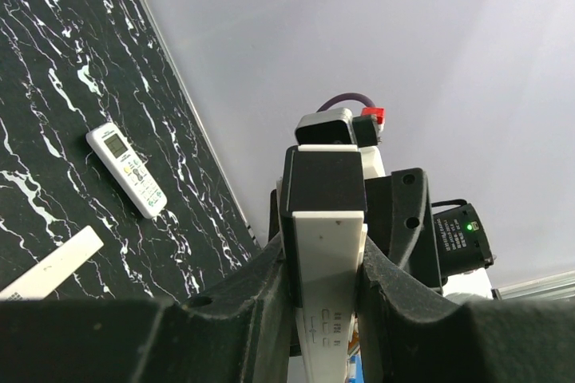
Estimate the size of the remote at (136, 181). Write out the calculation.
Actual span ~ 13.1 cm
Edge pixels: (97, 127), (159, 212)
Apparent span = sqrt((159 - 97)**2 + (212 - 127)**2) = 105 px
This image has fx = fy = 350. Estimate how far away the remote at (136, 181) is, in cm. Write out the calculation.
Depth = focal length * actual span / apparent span = 350 * 13.1 / 105 = 43.7 cm
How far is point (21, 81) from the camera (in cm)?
36.4
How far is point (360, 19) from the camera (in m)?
0.683
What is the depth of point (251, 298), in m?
0.078
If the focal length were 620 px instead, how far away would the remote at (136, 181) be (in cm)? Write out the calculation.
Depth = focal length * actual span / apparent span = 620 * 13.1 / 105 = 77.4 cm
